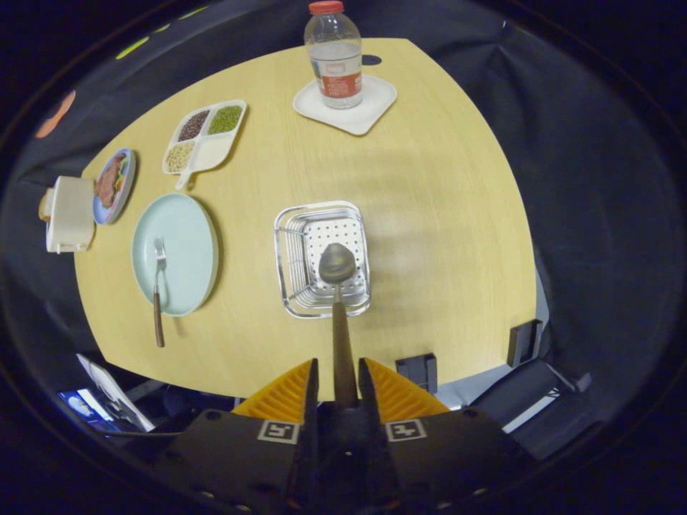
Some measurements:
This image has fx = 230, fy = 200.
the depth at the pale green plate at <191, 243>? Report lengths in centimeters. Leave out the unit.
29.5
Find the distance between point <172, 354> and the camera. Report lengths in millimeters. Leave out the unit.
309
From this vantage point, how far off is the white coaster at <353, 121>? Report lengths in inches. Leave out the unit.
10.6
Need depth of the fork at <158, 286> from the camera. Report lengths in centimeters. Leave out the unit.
30.0
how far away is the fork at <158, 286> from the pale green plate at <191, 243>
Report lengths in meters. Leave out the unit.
0.122
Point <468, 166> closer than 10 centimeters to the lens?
No.
